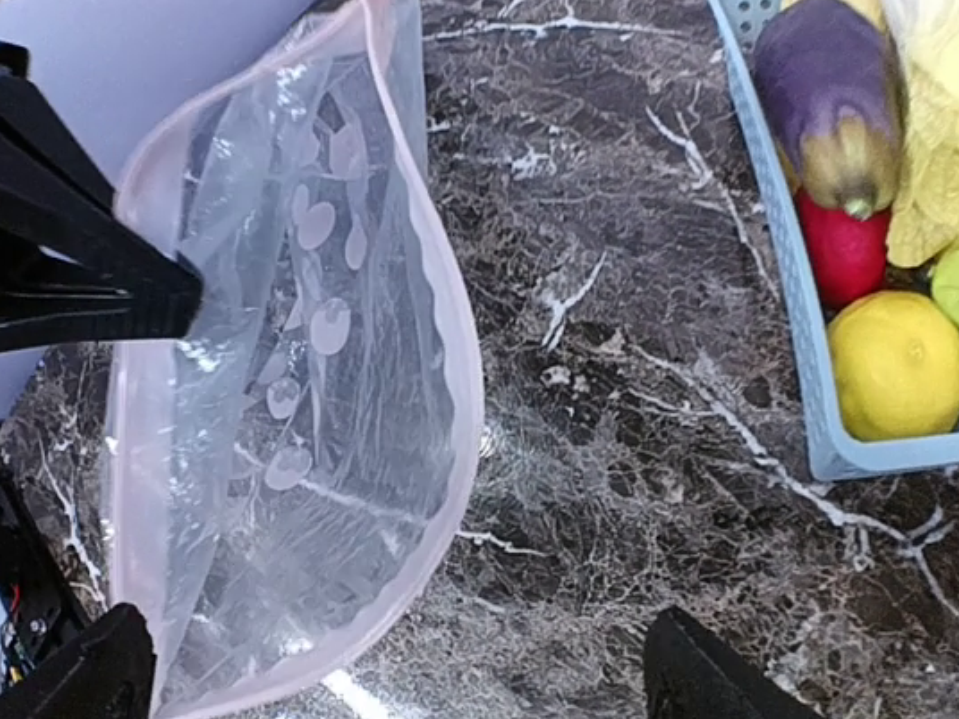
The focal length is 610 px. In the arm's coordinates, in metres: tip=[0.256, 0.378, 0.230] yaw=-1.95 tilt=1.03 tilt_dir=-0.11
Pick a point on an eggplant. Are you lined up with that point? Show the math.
Eggplant: at (825, 72)
Where the gripper would land, going straight down: (579, 646)
Gap right in the picture ~ 0.153 m
Gap up in the picture ~ 0.176 m
Picture right, in the arm's axes = (cos(yaw), sin(yaw)) = (cos(-1.95), sin(-1.95)) = (-0.370, -0.929)
Picture up, in the arm's axes = (-sin(yaw), cos(yaw)) = (0.929, -0.370)
Move = gap right * picture right + gap up * picture up = 0.153 * (-0.370, -0.929) + 0.176 * (0.929, -0.370) = (0.107, -0.207) m
Goal = tip + move = (0.256, 0.378) + (0.107, -0.207) = (0.363, 0.171) m
Distance to move = sqrt(0.107**2 + (-0.207)**2) = 0.233 m
Lined up (within 0.02 m)? 0.233 >= 0.02, so no
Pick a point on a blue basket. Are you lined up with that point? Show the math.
Blue basket: at (745, 4)
Where the gripper would land, going straight down: (579, 646)
Gap right in the picture ~ 0.178 m
Gap up in the picture ~ 0.323 m
Picture right, in the arm's axes = (cos(yaw), sin(yaw)) = (cos(-1.95), sin(-1.95)) = (-0.370, -0.929)
Picture up, in the arm's axes = (-sin(yaw), cos(yaw)) = (0.929, -0.370)
Move = gap right * picture right + gap up * picture up = 0.178 * (-0.370, -0.929) + 0.323 * (0.929, -0.370) = (0.234, -0.285) m
Goal = tip + move = (0.256, 0.378) + (0.234, -0.285) = (0.490, 0.093) m
Distance to move = sqrt(0.234**2 + (-0.285)**2) = 0.369 m
Lined up (within 0.02 m)? 0.369 >= 0.02, so no
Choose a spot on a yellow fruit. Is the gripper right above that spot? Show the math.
Yellow fruit: at (900, 358)
Where the gripper would land, going straight down: (579, 646)
Gap right in the picture ~ 0.159 m
Gap up in the picture ~ 0.083 m
Picture right, in the arm's axes = (cos(yaw), sin(yaw)) = (cos(-1.95), sin(-1.95)) = (-0.370, -0.929)
Picture up, in the arm's axes = (-sin(yaw), cos(yaw)) = (0.929, -0.370)
Move = gap right * picture right + gap up * picture up = 0.159 * (-0.370, -0.929) + 0.083 * (0.929, -0.370) = (0.018, -0.178) m
Goal = tip + move = (0.256, 0.378) + (0.018, -0.178) = (0.274, 0.200) m
Distance to move = sqrt(0.018**2 + (-0.178)**2) = 0.179 m
Lined up (within 0.02 m)? 0.179 >= 0.02, so no
